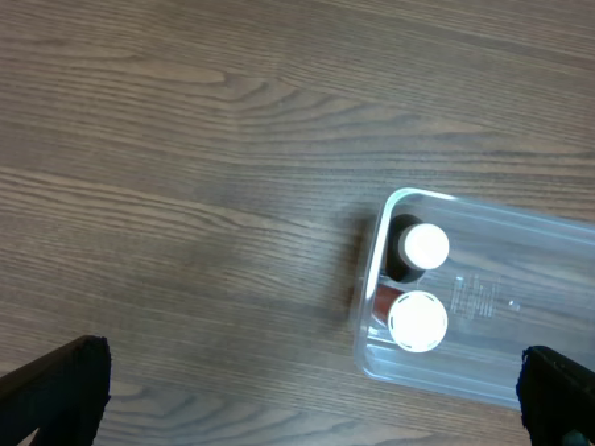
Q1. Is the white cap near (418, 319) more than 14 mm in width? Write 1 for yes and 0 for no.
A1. 1

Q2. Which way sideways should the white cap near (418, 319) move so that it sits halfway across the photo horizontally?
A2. Left

